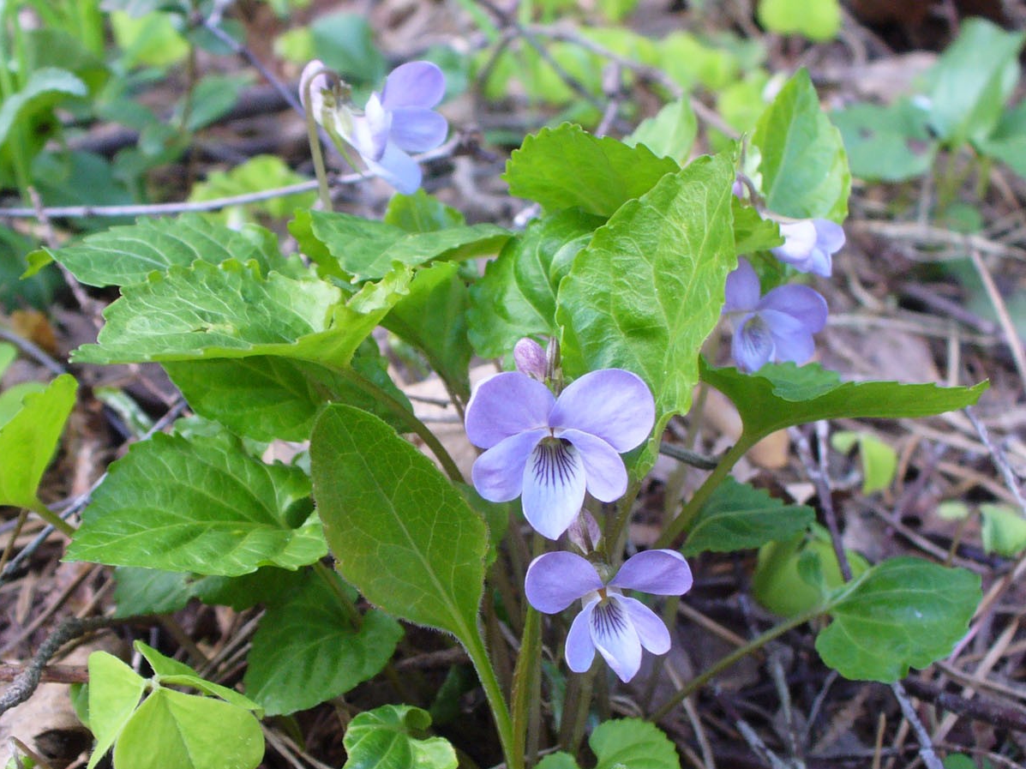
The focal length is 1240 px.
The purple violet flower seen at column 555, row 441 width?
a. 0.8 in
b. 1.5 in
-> a.
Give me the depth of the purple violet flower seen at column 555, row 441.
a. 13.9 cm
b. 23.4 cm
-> a.
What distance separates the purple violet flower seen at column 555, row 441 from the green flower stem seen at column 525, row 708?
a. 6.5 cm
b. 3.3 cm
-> b.
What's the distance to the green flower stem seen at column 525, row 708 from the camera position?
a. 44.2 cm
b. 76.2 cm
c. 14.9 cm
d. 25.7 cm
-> c.
